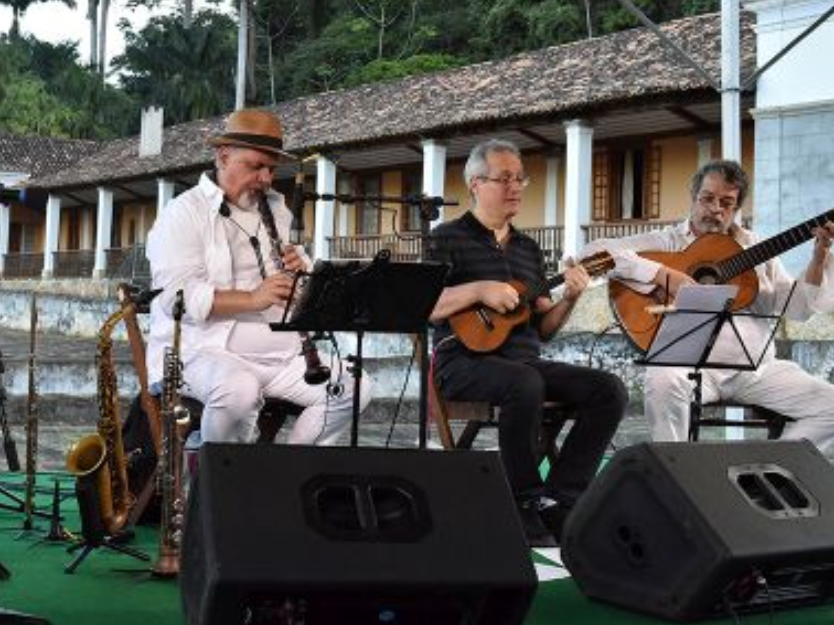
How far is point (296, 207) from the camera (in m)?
4.297
